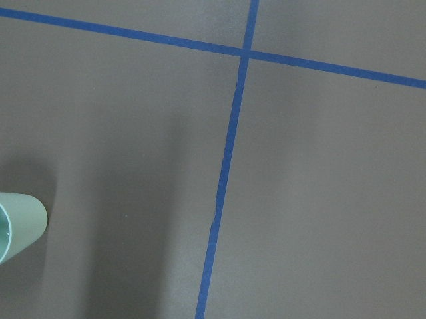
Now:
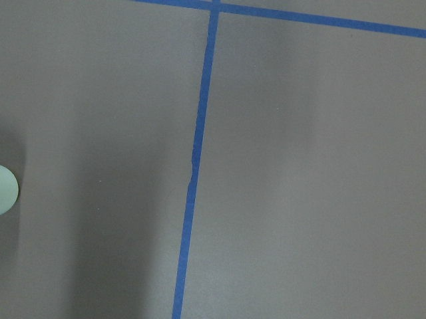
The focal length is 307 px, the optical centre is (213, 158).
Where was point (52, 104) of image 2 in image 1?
[85, 139]
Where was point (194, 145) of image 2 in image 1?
[219, 186]
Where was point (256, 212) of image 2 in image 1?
[276, 254]
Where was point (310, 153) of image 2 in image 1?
[331, 199]
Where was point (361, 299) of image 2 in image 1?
out of view
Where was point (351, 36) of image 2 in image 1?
[376, 87]
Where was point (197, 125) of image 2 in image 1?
[222, 166]
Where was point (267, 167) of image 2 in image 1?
[289, 211]
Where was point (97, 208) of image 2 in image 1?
[122, 242]
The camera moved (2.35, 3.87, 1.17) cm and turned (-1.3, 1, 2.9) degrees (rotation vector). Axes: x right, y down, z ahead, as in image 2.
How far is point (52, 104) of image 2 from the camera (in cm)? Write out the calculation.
Same point in image 1: (85, 139)
Lens distortion: small
With the camera's turn undone = (85, 139) rotated by (1.3, -1, -2.9) degrees = (77, 139)
Shift in y = 139 - 104 = 35 px
Pixels from centre = 139 - 158 = -19 px
Depth = (focal length * move down - pixels from centre * move ahead) / shift = (307 * 3.87 - (-19) * 1.17) / 35 = (1188.09 - (-22.23)) / 35 = 1210.32 / 35 = 34.6 cm
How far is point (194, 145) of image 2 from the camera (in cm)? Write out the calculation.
Same point in image 1: (219, 186)
Lens distortion: small
With the camera's turn undone = (219, 186) rotated by (1.3, -1, -2.9) degrees = (215, 179)
Shift in y = 179 - 145 = 34 px
Pixels from centre = 179 - 158 = 21 px
Depth = (focal length * move down - pixels from centre * move ahead) / shift = (307 * 3.87 - 21 * 1.17) / 34 = (1188.09 - 24.57) / 34 = 1163.52 / 34 = 34.2 cm
